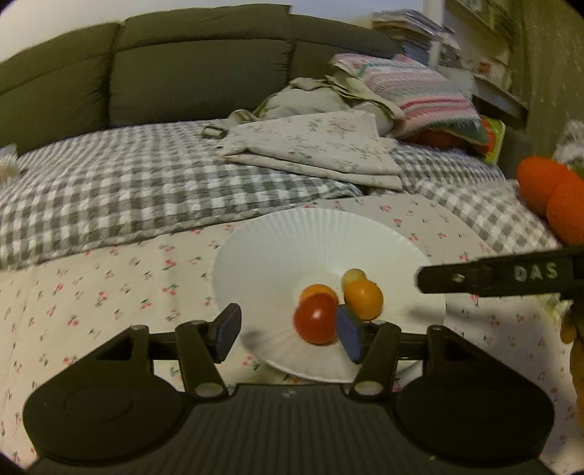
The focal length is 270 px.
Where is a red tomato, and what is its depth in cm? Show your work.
Location: (315, 315)
Endpoints: (313, 343), (316, 293)
Apparent span = sqrt((316 - 313)^2 + (343 - 293)^2) = 50 px
Actual span ≈ 3.8 cm
Distance from the camera = focal length * actual span / apparent span = 270 * 3.8 / 50 = 20.5 cm
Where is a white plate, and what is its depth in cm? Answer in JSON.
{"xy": [280, 253], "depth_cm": 28.2}
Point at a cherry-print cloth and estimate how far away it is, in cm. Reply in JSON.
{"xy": [61, 309], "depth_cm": 21.0}
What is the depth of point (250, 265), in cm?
25.5
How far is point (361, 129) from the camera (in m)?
0.512
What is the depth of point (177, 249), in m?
0.298
